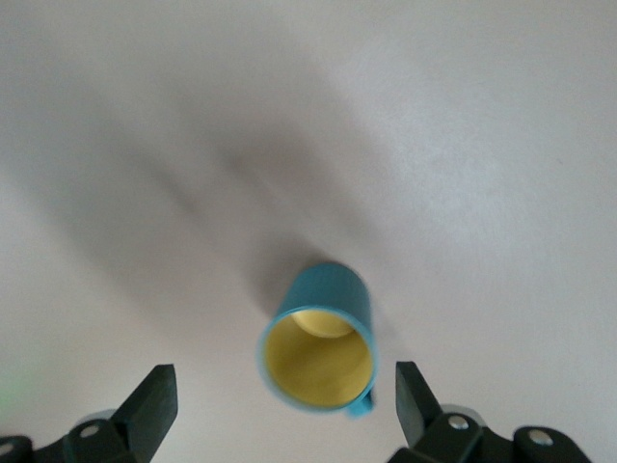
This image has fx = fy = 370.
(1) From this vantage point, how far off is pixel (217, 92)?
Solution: 30.5 cm.
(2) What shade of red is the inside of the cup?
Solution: It's yellow, not red.
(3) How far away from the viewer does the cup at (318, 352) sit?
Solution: 31.8 cm.
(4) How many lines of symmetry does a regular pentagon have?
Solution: A regular pentagon has five lines of symmetry.
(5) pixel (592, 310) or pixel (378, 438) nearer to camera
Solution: Pixel (592, 310).
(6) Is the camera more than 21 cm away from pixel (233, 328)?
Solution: Yes.
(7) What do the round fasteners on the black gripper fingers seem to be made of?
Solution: Shiny metal
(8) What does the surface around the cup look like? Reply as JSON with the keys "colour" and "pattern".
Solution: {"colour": "off-white", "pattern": "plain"}
